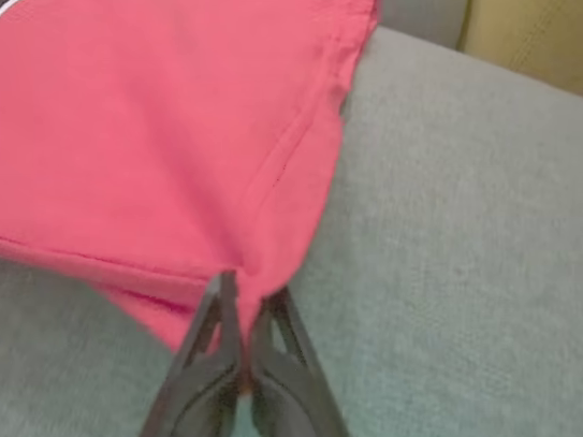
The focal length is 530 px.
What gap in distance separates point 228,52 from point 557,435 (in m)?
0.18

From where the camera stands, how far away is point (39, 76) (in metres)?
0.20

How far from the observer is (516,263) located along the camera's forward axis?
0.21m

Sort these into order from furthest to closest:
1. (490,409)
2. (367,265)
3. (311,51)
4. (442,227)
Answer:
(311,51) > (442,227) > (367,265) > (490,409)

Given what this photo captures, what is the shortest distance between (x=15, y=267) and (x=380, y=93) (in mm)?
184

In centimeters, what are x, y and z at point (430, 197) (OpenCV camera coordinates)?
(5.6, -0.8, 22.1)

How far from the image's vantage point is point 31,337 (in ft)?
0.47

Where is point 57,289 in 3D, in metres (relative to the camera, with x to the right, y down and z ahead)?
(-0.071, 0.022, 0.155)

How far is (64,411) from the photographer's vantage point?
135 mm

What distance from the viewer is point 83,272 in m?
0.14

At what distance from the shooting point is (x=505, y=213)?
0.23 m

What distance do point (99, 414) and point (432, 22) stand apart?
1.479 feet

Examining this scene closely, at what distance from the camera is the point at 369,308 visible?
17.9 cm

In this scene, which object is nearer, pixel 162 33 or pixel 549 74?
pixel 162 33

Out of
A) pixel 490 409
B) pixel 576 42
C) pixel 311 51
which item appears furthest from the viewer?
pixel 576 42

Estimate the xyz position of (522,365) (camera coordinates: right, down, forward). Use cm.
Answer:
(7.6, 4.9, 18.1)

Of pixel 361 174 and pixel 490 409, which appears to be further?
pixel 361 174

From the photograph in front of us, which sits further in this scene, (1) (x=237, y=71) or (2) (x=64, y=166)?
(1) (x=237, y=71)

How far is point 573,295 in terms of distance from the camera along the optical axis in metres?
0.21

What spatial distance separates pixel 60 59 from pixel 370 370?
0.537 ft

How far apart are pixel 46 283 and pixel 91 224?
0.079 feet

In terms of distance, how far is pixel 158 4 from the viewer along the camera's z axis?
0.24 m

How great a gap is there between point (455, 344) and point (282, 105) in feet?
0.35
